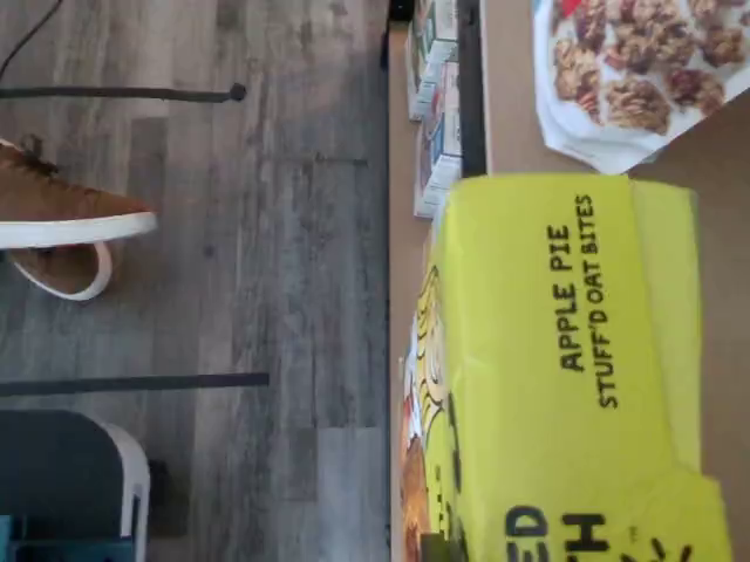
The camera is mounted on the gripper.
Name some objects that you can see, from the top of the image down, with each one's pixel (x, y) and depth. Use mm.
- small white box: [433, 34]; 877 mm
- white granola bag: [422, 80]; 948 mm
- white granola bag: [618, 81]; 288 mm
- small white box: [438, 165]; 865 mm
- brown shoe: [38, 208]; 871 mm
- brown shoe: [81, 272]; 994 mm

